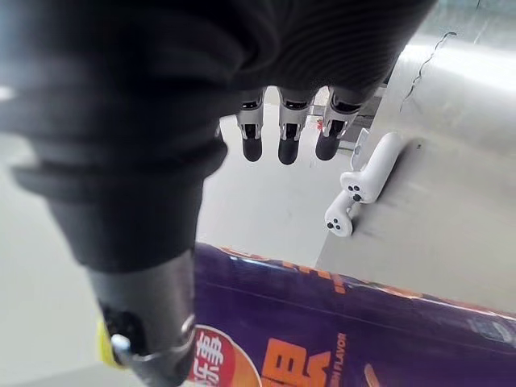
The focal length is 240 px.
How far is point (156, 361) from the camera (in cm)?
7.9
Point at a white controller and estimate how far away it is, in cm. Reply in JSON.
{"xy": [363, 185], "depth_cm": 45.6}
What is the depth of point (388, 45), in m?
0.065
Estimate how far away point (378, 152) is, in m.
0.436
